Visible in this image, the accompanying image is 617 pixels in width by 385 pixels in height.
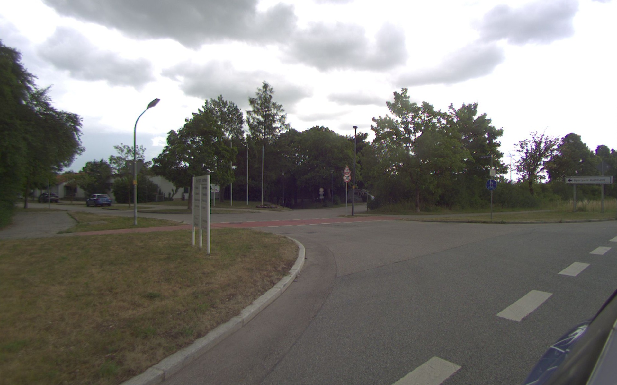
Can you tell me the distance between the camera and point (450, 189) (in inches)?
1167

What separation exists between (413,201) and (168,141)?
22471mm

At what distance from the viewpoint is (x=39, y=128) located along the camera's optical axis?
15.4 metres

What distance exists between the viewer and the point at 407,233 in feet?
37.9

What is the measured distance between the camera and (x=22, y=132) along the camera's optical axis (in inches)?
592

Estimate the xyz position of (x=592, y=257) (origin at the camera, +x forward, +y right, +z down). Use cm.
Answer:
(695, 628, 145)

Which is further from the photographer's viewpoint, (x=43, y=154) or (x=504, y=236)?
(x=43, y=154)

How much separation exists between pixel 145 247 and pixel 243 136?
32733mm

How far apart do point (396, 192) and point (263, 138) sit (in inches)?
733

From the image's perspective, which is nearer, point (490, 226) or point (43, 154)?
point (490, 226)

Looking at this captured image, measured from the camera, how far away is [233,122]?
39.0 metres

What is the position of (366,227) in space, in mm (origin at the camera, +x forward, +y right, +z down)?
(13967, 2735, 1634)

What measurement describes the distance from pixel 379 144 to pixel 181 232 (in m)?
25.7

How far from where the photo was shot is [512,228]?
41.1 feet

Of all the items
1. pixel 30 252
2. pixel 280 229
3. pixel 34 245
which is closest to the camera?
pixel 30 252

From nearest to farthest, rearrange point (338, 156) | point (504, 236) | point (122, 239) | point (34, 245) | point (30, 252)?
point (30, 252) < point (34, 245) < point (122, 239) < point (504, 236) < point (338, 156)

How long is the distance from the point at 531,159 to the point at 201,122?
3549cm

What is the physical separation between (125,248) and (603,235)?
1408cm

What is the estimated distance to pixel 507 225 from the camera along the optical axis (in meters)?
14.2

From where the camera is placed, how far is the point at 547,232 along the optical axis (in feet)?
36.9

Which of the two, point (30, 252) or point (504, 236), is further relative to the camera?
point (504, 236)

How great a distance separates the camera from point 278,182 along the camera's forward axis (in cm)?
5238

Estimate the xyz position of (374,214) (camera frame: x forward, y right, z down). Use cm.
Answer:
(2205, 485, 172)
